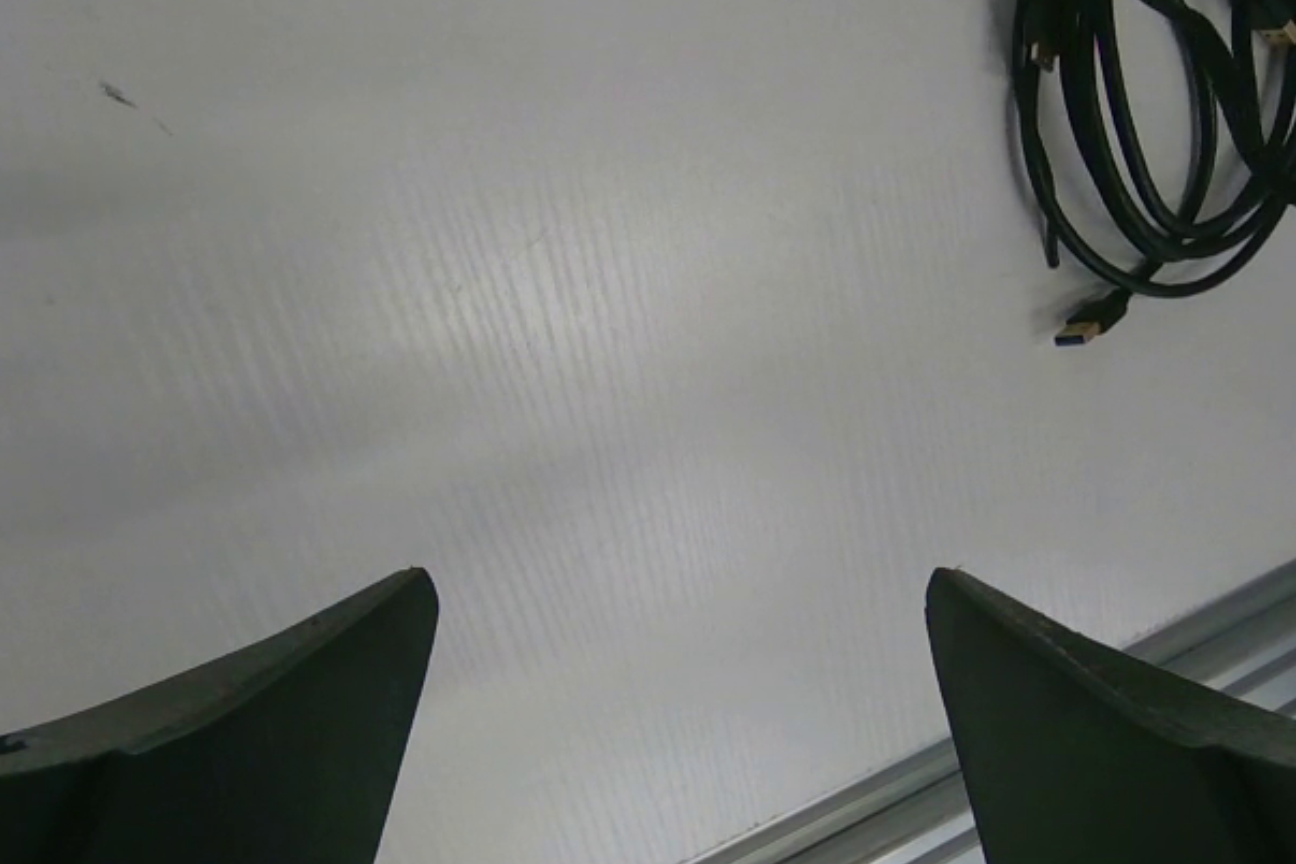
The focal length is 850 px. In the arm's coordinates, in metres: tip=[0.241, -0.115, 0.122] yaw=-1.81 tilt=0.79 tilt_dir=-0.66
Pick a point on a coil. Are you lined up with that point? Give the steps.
Coil: at (1168, 114)
Spot straight below the gripper: (538, 488)
Gap right in the picture ~ 0.248 m
Gap up in the picture ~ 0.130 m
Picture right, in the arm's axes = (cos(yaw), sin(yaw)) = (cos(-1.81), sin(-1.81)) = (-0.237, -0.972)
Picture up, in the arm's axes = (-sin(yaw), cos(yaw)) = (0.972, -0.237)
Move = gap right * picture right + gap up * picture up = 0.248 * (-0.237, -0.972) + 0.130 * (0.972, -0.237) = (0.068, -0.272) m
Target = tip + move = (0.241, -0.115) + (0.068, -0.272) = (0.309, -0.387) m
Distance to move = sqrt(0.068**2 + (-0.272)**2) = 0.280 m
Lined up (within 0.02 m)? 0.280 >= 0.02, so no
